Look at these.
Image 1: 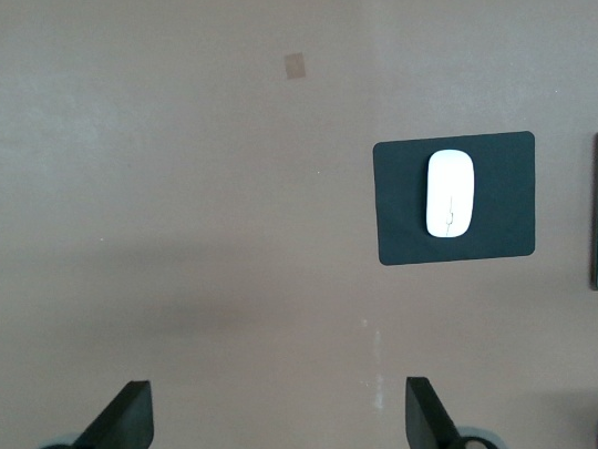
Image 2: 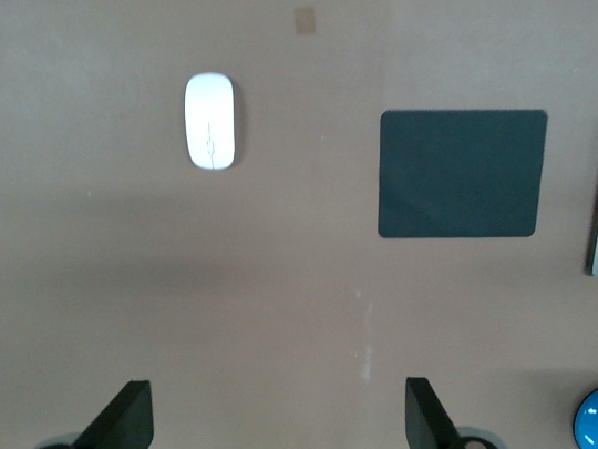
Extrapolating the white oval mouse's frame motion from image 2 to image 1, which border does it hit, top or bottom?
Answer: bottom
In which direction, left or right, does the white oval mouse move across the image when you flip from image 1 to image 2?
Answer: left
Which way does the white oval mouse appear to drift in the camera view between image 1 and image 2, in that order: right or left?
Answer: left
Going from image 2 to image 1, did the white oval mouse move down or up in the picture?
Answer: down
